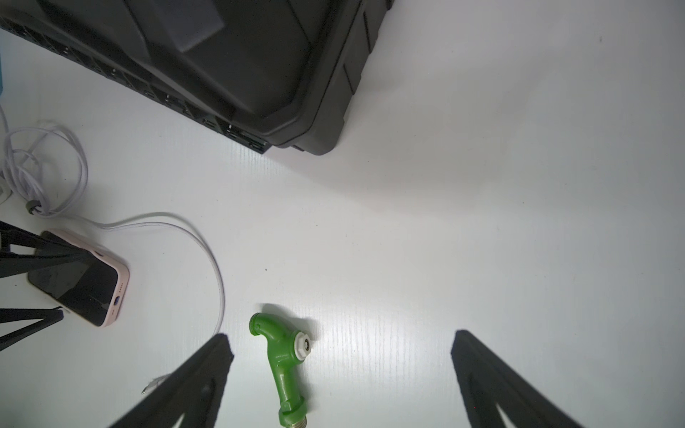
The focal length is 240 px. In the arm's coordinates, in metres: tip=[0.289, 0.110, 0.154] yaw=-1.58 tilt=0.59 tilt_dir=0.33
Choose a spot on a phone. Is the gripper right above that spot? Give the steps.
Phone: pixel (86, 284)
Spot straight below the gripper: (372, 280)
Error right in the image ≈ -0.362 m
Error up in the image ≈ -0.021 m
Image right, in the arm's axes = (cos(yaw), sin(yaw)) = (cos(-1.58), sin(-1.58)) = (-0.009, -1.000)
Image up, in the arm's axes = (-sin(yaw), cos(yaw)) = (1.000, -0.009)
Move = error right × image right + error up × image up = -0.362 × (-0.009, -1.000) + (-0.021) × (1.000, -0.009) = (-0.018, 0.362) m
Target = tip + move = (0.289, 0.110) + (-0.018, 0.362) = (0.271, 0.472) m
Distance to move = √((-0.018)² + 0.362²) = 0.362 m
Lined up (within 0.02 m)? 0.362 ≥ 0.02, so no
